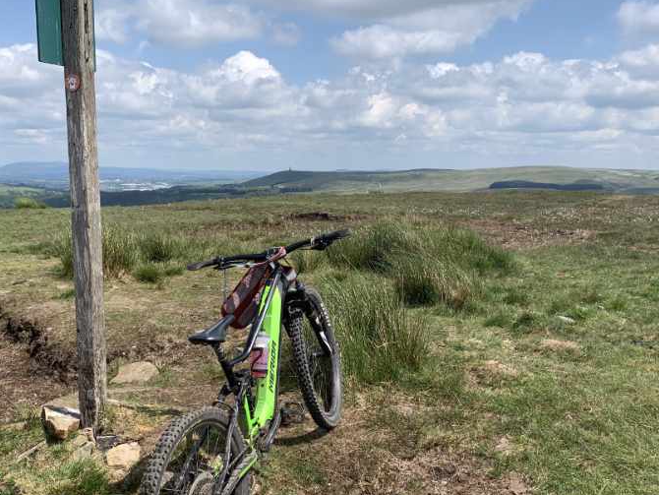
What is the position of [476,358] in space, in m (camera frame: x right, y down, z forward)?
(1.67, 1.27, 7.14)

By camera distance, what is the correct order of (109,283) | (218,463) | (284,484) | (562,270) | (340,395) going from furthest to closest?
(562,270) → (109,283) → (340,395) → (284,484) → (218,463)

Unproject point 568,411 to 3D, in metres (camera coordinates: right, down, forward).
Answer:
(2.19, 1.51, 5.77)

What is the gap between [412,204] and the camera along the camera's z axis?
139 feet

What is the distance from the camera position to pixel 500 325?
9.10 m

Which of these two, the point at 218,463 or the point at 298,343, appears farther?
the point at 298,343

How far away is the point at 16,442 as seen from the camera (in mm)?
4850

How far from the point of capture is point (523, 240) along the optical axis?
21937 mm

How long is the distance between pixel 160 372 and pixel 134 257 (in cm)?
527

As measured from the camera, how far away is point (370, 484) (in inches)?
179

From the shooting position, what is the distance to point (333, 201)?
1772 inches

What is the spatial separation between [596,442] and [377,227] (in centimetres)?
904

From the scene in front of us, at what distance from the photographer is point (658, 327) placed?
908 cm

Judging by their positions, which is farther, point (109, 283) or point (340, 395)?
point (109, 283)

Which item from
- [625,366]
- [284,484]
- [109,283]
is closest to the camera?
[284,484]

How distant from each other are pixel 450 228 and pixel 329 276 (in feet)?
12.5

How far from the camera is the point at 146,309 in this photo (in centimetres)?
939

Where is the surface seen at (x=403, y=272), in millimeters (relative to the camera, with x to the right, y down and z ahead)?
(1285, 432, 10826)

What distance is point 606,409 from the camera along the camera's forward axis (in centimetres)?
581

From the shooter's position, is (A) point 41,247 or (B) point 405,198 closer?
(A) point 41,247

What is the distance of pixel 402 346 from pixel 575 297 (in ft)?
17.8

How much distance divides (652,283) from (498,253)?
3015 mm

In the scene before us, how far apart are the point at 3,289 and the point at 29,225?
15.7 m
